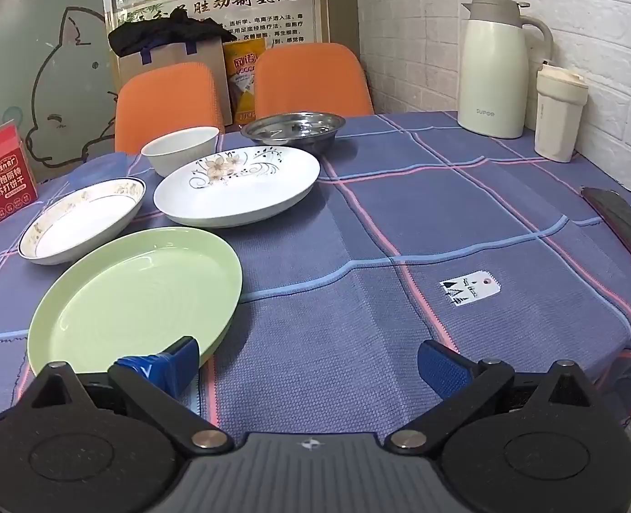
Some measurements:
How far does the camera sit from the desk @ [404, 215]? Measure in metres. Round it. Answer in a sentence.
In camera coordinates, the desk @ [404, 215] has a depth of 0.32 m.
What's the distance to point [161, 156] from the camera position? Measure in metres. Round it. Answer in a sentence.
Point [161, 156] has a depth from the camera of 0.40 m.
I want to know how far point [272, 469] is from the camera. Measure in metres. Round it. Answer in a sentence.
Point [272, 469] sits 0.05 m from the camera.
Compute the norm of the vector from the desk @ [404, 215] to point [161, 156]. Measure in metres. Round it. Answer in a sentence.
From the desk @ [404, 215] to point [161, 156] it is 0.31 m.
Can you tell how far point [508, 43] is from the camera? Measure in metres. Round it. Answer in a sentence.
The distance from the camera to point [508, 43] is 0.42 m.
